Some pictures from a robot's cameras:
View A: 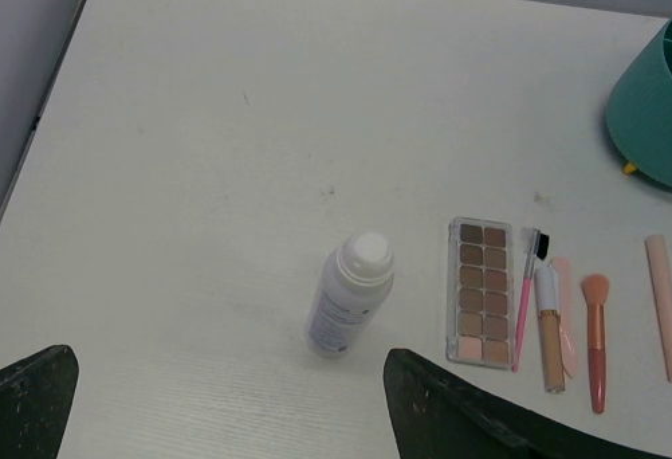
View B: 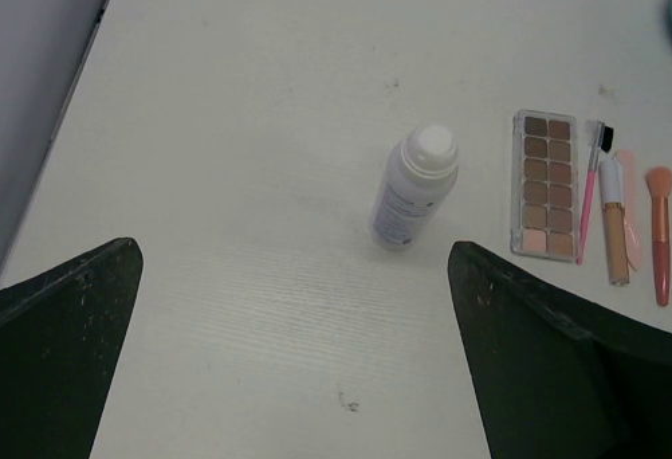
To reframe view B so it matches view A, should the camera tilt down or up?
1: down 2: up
2
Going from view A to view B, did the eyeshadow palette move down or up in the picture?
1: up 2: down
1
